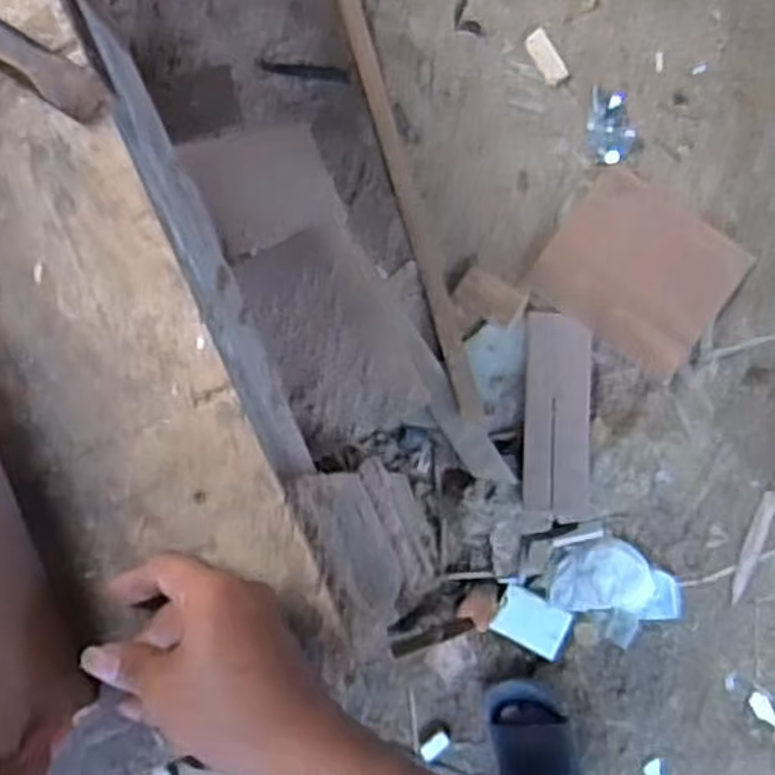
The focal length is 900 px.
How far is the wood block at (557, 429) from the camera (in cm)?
127.3
